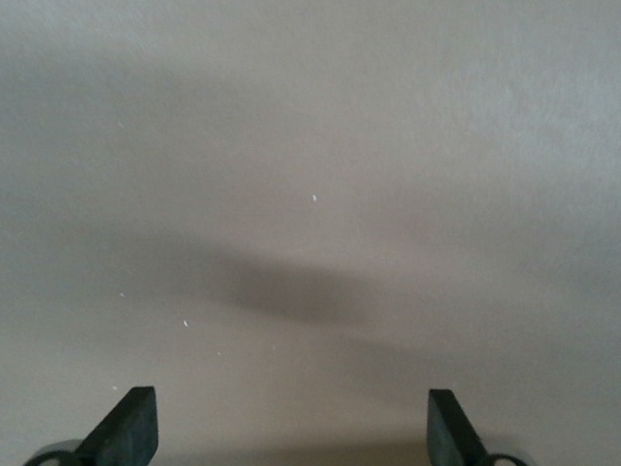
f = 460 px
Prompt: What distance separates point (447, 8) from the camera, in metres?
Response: Approximately 0.196 metres.

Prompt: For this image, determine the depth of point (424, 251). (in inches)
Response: 8.9 inches from the camera.

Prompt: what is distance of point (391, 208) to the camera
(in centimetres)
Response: Estimated at 22.1 centimetres.

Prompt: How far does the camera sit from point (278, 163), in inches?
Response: Estimated at 8.6 inches.

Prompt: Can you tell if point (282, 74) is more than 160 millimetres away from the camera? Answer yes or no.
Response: yes

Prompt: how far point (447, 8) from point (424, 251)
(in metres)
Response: 0.109 metres or so.

